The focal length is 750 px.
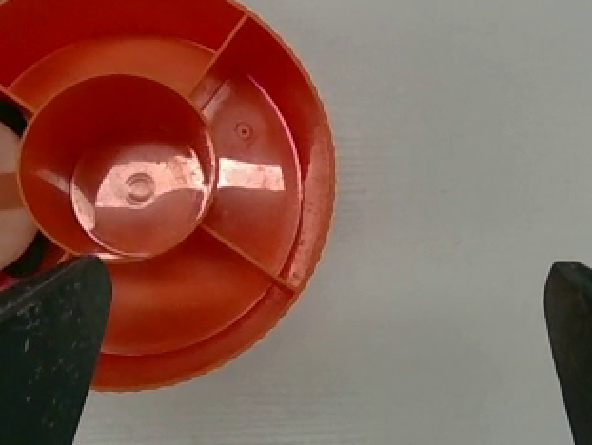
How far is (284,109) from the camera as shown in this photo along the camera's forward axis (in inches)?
11.44

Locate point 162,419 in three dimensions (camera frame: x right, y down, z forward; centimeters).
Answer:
(-6.0, 9.0, 34.9)

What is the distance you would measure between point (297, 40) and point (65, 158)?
15.0 centimetres

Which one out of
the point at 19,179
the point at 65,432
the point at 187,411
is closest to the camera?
the point at 65,432

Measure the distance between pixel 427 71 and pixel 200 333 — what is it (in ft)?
0.596

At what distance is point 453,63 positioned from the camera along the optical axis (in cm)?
37.6

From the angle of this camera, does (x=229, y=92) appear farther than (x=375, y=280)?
No

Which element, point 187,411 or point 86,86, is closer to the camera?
point 86,86

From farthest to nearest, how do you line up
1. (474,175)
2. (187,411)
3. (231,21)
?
(474,175) → (187,411) → (231,21)

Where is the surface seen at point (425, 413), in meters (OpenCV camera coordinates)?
(0.064, 0.093, 0.365)

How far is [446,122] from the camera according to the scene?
0.374 meters

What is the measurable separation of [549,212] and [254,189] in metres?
0.172

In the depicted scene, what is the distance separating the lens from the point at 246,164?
0.953 ft

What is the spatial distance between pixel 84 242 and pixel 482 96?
222 mm

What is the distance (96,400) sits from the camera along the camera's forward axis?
34.6 cm

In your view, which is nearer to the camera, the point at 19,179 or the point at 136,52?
the point at 19,179

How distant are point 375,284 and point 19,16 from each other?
0.647 ft

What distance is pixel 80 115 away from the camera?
25.0 centimetres

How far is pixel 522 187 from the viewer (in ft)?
1.237

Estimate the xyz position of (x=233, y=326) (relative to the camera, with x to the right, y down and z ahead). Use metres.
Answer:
(-0.023, 0.039, 0.283)

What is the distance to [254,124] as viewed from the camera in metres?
0.292

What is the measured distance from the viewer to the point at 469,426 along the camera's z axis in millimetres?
367

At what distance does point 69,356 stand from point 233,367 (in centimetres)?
22.3
